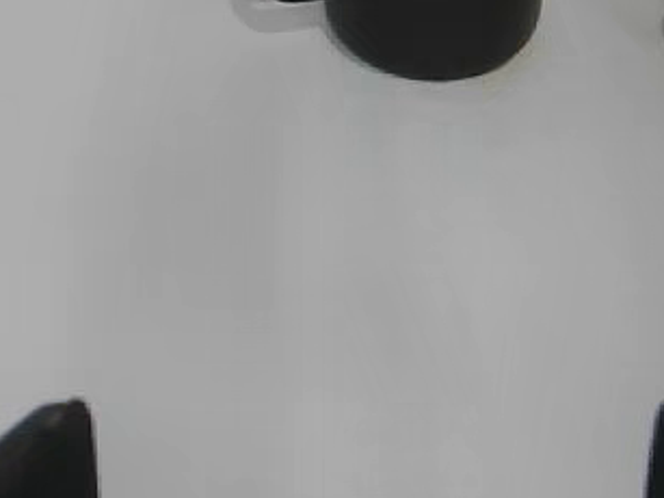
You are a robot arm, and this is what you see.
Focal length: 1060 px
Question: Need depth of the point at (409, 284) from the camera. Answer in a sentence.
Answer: The camera sees the point at (409, 284) at a depth of 35.7 cm.

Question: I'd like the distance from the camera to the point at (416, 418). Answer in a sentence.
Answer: The picture puts the point at (416, 418) at a depth of 32.5 cm.

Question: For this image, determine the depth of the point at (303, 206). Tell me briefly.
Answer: The point at (303, 206) is at a depth of 37.9 cm.

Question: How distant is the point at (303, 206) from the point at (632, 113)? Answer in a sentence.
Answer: From the point at (632, 113) to the point at (303, 206) it is 13.5 cm.

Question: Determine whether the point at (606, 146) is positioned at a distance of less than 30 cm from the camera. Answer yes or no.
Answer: no

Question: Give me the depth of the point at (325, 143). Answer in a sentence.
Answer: The camera sees the point at (325, 143) at a depth of 39.9 cm.

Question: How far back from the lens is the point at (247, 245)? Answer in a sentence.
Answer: In camera coordinates, the point at (247, 245) has a depth of 36.8 cm.

